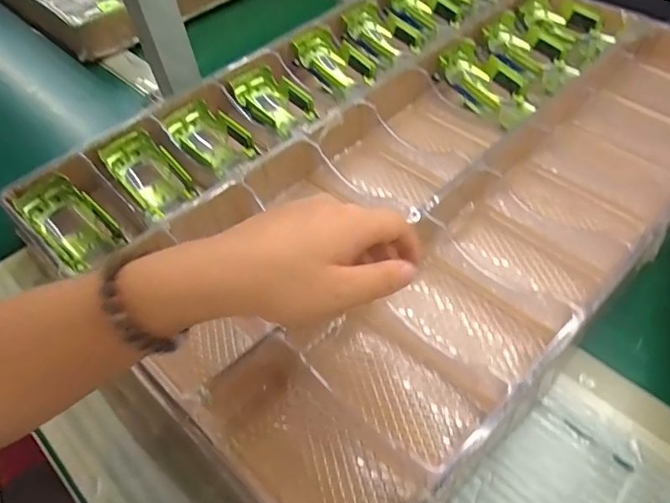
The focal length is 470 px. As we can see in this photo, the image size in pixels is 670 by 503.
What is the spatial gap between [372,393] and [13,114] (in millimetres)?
694

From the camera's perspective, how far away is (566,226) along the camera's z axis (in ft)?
1.411

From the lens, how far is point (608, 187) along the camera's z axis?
0.460m

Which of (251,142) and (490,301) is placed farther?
(251,142)

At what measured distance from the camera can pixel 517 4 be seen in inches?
23.84

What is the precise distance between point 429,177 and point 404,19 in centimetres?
25.9

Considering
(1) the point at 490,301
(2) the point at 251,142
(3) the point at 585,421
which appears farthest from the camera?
(2) the point at 251,142

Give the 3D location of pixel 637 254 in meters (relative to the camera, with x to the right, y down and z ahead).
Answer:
(0.231, 0.004, 0.356)

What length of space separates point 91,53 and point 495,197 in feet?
1.847

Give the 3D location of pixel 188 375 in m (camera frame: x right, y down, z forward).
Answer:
(-0.118, 0.102, 0.380)

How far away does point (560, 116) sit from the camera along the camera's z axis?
488mm

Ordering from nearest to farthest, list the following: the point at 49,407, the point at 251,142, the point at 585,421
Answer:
the point at 49,407 < the point at 585,421 < the point at 251,142

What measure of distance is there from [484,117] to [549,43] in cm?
13.4

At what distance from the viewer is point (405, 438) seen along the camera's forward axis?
1.053ft

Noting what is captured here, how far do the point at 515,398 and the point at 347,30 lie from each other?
0.495 metres

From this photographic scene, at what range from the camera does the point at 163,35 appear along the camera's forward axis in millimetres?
530

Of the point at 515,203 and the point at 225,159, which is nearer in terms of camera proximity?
the point at 515,203

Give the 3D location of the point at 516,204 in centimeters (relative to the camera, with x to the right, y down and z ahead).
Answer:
(17.3, -4.2, 45.4)

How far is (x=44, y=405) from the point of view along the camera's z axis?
27.0 cm

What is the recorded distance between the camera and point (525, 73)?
55.7cm

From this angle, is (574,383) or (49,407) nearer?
(49,407)

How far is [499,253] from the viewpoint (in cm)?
41.5

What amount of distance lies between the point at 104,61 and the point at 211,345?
50.1 centimetres
